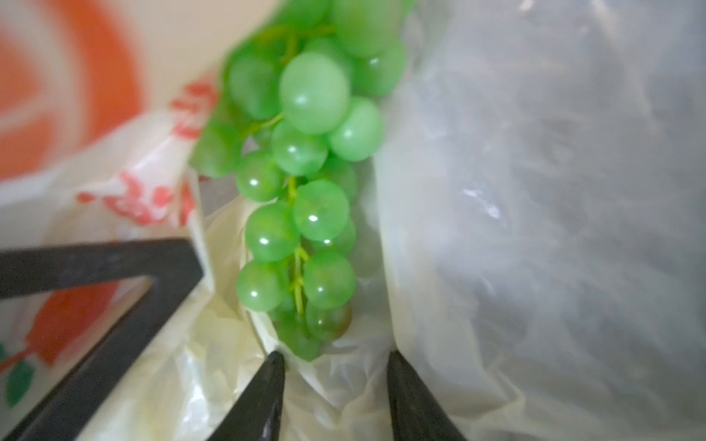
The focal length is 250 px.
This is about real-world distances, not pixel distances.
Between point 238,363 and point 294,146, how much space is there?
0.280ft

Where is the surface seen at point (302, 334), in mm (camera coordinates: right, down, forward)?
(-13, 40, 92)

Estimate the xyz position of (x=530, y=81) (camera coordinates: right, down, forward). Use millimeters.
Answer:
(64, -43, 81)

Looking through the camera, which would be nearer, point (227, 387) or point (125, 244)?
point (125, 244)

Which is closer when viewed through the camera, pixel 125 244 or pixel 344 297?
pixel 125 244

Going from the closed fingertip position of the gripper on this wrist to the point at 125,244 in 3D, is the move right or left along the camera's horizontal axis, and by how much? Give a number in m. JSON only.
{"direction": "left", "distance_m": 0.052}

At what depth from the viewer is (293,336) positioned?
9.2cm

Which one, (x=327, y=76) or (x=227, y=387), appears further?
(x=227, y=387)

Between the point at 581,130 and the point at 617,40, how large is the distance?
2.6 centimetres

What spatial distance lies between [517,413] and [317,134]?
0.346 ft

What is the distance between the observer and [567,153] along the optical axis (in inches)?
3.11

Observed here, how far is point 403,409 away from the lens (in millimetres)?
73

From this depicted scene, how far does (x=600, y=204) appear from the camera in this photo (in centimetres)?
7.6

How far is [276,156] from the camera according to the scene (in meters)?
0.078

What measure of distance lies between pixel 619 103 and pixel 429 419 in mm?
102

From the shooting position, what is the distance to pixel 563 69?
7.9 cm

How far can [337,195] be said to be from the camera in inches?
3.01

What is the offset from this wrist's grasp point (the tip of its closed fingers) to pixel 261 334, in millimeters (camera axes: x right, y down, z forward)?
(-29, -9, 2)

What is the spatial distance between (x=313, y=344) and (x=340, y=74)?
3.37 inches

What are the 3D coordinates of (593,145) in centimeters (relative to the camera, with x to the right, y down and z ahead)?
(8.0, -2.2, 7.7)

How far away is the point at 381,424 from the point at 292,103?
0.107 meters

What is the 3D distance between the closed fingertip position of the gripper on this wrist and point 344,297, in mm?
28

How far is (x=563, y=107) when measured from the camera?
0.260 feet

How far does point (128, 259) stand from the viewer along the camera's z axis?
6.2 cm
